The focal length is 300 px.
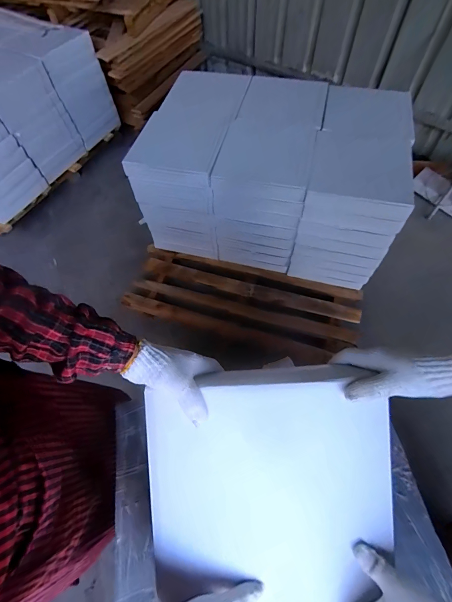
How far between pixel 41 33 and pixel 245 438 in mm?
2084

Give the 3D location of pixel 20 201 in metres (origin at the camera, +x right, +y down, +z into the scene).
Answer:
(-1.069, -0.521, 1.577)

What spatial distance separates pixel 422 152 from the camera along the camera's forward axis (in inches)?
66.41

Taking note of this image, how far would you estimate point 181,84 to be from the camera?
115.2cm

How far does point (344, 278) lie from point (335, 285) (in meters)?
0.065

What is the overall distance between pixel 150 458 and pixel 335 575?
0.285 meters

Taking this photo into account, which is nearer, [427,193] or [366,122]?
[366,122]

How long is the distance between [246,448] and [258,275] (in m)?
0.987

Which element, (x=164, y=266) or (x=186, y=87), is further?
(x=164, y=266)

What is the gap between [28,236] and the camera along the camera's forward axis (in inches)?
66.18

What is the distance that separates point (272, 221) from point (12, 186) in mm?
1353

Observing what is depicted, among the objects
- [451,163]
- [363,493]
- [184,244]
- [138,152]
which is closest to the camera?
[363,493]

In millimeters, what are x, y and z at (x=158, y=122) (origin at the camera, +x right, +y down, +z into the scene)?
(-251, -662, 1120)

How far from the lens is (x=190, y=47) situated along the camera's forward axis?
1.785m

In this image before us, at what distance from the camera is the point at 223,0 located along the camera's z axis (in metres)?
1.601

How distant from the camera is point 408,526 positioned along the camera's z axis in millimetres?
479

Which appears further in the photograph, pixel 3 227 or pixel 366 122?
pixel 3 227

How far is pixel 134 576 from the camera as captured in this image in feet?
1.531

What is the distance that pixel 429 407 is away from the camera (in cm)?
103.4

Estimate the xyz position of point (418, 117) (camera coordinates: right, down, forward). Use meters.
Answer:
(1.006, -0.962, 1.582)

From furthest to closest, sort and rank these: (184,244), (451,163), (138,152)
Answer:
(451,163) > (184,244) > (138,152)

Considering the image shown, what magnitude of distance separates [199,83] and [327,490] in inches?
52.87

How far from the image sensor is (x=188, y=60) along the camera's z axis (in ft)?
6.120
